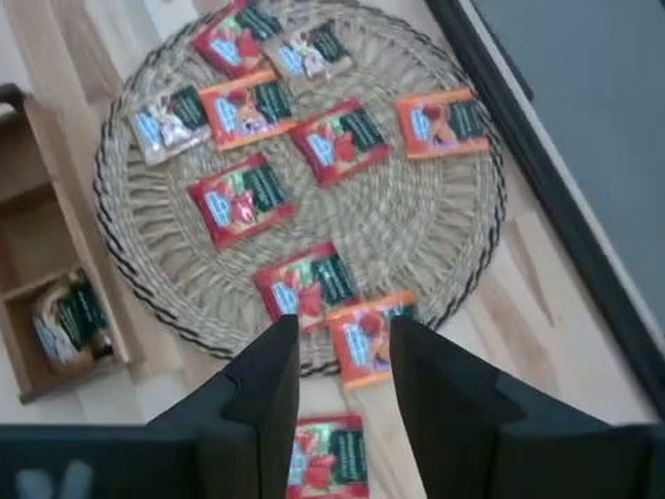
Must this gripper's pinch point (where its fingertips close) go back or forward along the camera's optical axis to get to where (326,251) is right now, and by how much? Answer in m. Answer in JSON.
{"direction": "forward", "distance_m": 0.285}

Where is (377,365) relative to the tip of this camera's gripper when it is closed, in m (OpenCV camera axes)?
(0.034, 0.077, 0.268)

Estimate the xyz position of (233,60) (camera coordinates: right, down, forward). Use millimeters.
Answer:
(-95, -181, 425)

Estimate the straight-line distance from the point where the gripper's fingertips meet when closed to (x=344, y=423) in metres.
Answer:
0.290

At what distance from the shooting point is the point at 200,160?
40.4 cm

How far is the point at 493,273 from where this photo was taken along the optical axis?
16.47 inches

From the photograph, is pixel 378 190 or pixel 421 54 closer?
pixel 378 190

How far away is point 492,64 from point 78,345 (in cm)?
44.6

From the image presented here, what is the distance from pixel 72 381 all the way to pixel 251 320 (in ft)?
0.460

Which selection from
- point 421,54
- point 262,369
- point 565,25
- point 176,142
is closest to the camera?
point 262,369

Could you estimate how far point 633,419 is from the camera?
405mm

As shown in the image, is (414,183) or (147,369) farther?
(414,183)

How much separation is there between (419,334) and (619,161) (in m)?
1.688

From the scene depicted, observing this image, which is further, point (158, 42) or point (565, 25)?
point (565, 25)

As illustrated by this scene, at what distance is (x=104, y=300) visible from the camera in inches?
12.67

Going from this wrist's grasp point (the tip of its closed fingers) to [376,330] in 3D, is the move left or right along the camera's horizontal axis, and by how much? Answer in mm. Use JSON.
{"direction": "right", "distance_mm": 33}

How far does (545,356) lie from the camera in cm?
40.7

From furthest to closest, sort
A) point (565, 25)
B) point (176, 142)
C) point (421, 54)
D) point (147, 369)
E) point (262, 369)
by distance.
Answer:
point (565, 25)
point (421, 54)
point (176, 142)
point (147, 369)
point (262, 369)

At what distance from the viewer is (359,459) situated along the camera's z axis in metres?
0.367

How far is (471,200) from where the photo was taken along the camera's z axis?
42.9 cm

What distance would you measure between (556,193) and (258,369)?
0.427 metres

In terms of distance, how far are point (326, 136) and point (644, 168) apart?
4.855 feet

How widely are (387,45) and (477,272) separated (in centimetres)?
24.2

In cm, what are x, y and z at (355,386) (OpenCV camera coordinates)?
(1.9, 11.3, 37.5)

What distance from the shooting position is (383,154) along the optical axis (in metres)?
0.424

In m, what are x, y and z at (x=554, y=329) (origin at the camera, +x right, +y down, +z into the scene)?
(0.198, 0.071, 0.414)

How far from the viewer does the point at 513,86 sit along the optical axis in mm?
454
